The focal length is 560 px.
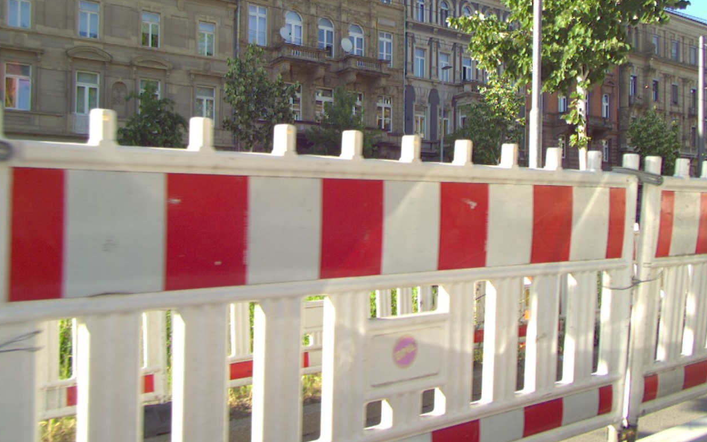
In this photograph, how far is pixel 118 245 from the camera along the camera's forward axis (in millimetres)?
11805

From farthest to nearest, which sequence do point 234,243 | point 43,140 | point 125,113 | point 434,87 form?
1. point 434,87
2. point 125,113
3. point 43,140
4. point 234,243

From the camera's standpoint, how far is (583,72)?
7334 mm

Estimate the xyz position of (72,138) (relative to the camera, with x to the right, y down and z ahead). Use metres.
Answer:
(-13.38, -3.77, 25.56)

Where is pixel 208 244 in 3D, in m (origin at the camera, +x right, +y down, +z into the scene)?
(-3.36, 0.54, 12.83)

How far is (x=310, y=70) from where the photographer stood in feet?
106

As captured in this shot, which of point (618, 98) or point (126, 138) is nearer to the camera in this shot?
point (126, 138)

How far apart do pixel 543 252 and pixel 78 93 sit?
2854 centimetres

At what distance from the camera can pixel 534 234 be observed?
2000 millimetres

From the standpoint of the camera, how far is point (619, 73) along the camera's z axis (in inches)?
1999

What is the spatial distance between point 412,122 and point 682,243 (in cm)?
4199

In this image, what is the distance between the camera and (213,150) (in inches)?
1167

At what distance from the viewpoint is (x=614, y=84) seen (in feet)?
167

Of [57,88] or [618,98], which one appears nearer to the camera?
[57,88]

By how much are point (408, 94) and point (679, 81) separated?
114ft

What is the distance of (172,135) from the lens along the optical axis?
2246cm

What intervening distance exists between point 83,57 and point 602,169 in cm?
4217

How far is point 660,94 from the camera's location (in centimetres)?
5529

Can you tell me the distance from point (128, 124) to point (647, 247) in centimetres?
2817

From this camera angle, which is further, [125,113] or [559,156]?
[559,156]

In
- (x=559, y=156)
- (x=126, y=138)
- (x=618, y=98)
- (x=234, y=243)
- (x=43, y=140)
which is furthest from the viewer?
(x=618, y=98)

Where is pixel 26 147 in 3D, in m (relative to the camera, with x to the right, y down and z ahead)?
(-15.38, -3.30, 25.08)

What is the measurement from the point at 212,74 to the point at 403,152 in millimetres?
13760
